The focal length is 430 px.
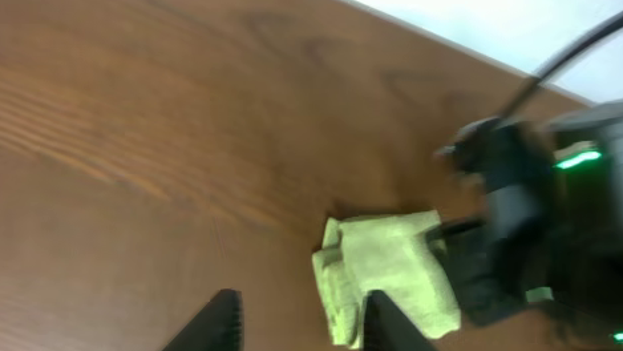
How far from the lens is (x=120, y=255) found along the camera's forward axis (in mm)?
411

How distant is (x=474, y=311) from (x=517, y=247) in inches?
2.05

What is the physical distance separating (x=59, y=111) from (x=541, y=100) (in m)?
0.654

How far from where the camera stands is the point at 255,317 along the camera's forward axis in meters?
0.432

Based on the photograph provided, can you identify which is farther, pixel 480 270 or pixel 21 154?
pixel 21 154

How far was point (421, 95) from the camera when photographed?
59.0cm

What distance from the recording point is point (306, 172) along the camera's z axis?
50.0 cm

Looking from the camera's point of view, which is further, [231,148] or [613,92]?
[613,92]

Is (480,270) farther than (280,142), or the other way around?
(280,142)

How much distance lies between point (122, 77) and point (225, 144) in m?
0.136

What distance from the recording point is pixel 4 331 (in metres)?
0.364

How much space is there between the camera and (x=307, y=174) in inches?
19.65

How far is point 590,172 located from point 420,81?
16.61 inches

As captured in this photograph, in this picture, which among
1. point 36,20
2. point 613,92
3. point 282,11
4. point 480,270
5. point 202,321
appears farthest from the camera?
point 613,92

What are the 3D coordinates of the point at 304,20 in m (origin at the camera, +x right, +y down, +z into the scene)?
(-0.009, -0.208, 0.571)

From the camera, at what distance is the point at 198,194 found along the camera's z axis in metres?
0.454

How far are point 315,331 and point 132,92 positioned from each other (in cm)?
32.3

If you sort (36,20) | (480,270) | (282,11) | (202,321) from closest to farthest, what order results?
(202,321) < (480,270) < (36,20) < (282,11)

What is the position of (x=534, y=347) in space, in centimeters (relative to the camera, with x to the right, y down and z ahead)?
(26.0, 20.1, 51.6)

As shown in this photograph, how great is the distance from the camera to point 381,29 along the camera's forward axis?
1.994 feet

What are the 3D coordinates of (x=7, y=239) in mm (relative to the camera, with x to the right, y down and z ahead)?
(-279, 59, 386)

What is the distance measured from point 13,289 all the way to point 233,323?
38.7 cm

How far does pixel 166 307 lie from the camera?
0.410 m
